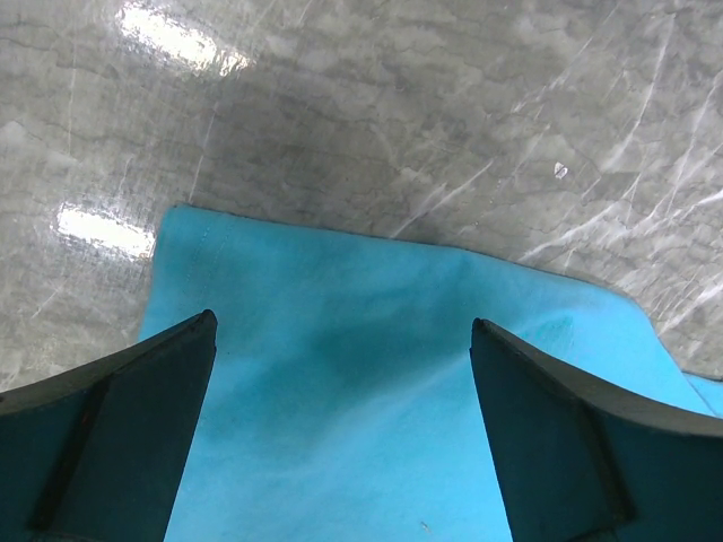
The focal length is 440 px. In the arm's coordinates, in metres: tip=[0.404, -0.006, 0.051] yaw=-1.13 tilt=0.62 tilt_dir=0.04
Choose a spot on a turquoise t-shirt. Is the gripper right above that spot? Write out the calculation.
Turquoise t-shirt: at (373, 374)
Spot straight below the gripper: (322, 290)
Offset right in the picture ≈ 0.022 m
Offset up in the picture ≈ -0.041 m
Picture right, in the arm's axes = (cos(yaw), sin(yaw)) = (cos(-1.13), sin(-1.13)) = (0.427, -0.904)
Picture up, in the arm's axes = (-sin(yaw), cos(yaw)) = (0.904, 0.427)
Move = offset right · picture right + offset up · picture up = 0.022 · (0.427, -0.904) + (-0.041) · (0.904, 0.427) = (-0.028, -0.037) m
Target = tip + move = (0.404, -0.006) + (-0.028, -0.037) = (0.376, -0.043) m
Length of the move = √((-0.028)² + (-0.037)²) = 0.046 m
Lined up (within 0.02 m)? 0.046 ≥ 0.02, so no
